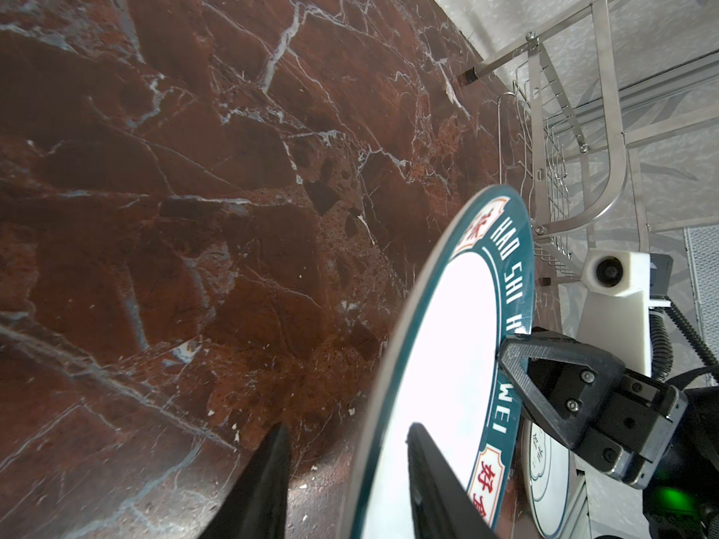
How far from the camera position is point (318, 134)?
0.225m

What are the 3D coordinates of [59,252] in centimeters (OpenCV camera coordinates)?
(-12.3, -0.6, 12.1)

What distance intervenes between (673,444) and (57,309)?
348 mm

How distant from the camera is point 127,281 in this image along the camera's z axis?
0.447ft

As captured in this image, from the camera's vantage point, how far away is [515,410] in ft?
0.699

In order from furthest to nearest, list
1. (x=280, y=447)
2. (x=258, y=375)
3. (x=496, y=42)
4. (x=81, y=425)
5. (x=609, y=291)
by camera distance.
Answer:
(x=496, y=42) → (x=609, y=291) → (x=258, y=375) → (x=81, y=425) → (x=280, y=447)

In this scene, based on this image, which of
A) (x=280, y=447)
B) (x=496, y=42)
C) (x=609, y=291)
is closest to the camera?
(x=280, y=447)

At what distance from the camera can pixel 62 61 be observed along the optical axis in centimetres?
12.6

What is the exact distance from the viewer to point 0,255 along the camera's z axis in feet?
0.360

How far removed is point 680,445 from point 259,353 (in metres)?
0.276

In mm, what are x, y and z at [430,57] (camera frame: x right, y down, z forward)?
(82, -232, 355)

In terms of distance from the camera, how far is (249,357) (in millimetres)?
173

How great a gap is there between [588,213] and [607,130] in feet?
0.252

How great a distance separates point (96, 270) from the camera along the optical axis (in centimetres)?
12.9

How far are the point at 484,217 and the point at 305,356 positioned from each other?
13.6 cm

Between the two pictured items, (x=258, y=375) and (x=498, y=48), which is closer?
(x=258, y=375)

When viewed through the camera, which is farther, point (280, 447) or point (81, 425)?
point (81, 425)

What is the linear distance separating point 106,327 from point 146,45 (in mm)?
130

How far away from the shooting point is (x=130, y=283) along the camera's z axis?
0.136 metres

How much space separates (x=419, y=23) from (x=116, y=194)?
0.358 metres

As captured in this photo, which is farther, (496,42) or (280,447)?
(496,42)

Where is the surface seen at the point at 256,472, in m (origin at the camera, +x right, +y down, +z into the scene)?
(-0.025, 0.046, 0.073)

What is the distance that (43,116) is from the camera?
4.76 inches
